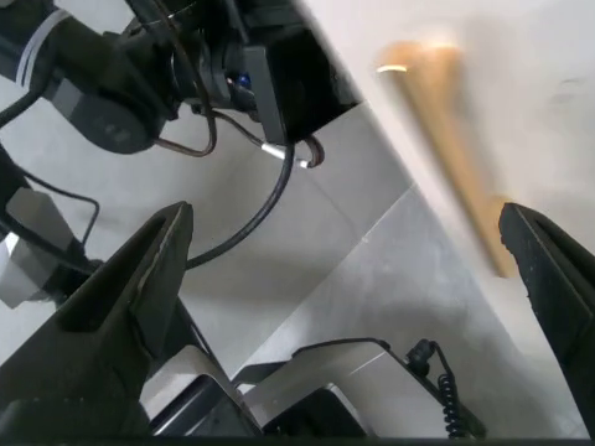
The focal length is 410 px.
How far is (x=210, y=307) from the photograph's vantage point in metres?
0.89

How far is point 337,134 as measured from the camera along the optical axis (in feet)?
2.64

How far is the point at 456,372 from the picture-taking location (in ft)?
2.33

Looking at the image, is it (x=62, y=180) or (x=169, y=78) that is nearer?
(x=169, y=78)

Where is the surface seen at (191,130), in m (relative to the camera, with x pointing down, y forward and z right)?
(-0.158, 0.706, -0.180)

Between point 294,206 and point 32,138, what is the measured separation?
1.495 ft

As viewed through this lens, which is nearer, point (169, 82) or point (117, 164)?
point (169, 82)

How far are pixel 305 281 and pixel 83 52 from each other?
745 millimetres

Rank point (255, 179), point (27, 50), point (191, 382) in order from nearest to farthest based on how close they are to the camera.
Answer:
1. point (27, 50)
2. point (191, 382)
3. point (255, 179)

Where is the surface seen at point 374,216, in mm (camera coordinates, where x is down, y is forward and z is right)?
(-17, 967, 185)

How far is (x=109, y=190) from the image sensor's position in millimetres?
680

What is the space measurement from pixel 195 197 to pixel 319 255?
0.34m

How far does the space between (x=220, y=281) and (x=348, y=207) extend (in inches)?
12.78

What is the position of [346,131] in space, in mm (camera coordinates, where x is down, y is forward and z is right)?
(-182, 809, 98)

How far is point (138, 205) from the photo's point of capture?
70.5 centimetres

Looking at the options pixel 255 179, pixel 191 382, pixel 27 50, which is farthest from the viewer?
pixel 255 179

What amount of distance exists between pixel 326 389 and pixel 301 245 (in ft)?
1.04

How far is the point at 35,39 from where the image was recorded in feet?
0.96

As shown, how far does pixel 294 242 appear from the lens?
0.90 metres

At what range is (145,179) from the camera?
0.69 metres

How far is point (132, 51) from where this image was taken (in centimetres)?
30.4

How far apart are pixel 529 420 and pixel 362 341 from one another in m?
0.30

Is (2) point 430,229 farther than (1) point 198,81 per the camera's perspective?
Yes
